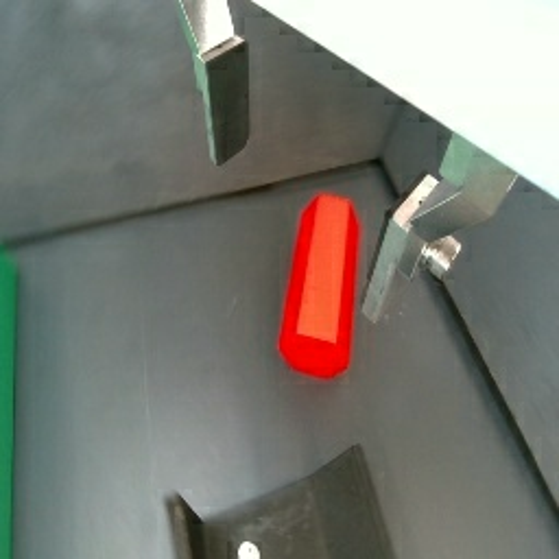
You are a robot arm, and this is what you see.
Input: From this vantage point, how far off is the point at 171,265?
Output: 30.2 cm
Input: So how far is the point at 171,265 from the point at 418,99?
Output: 26.0 cm
Input: Can you estimate how far the point at 343,219 is from the point at 36,258?
Output: 27.0 cm
Input: Depth estimate for the point at 343,219, please.
Output: 27.0 cm
Input: Range to the point at 94,68?
Output: 29.1 cm
Input: Is it the point at 212,92 or the point at 282,25 that's farther from the camera?
Output: The point at 282,25
Input: From where this photo was taken, how far away is the point at 36,258?
Output: 30.1 cm
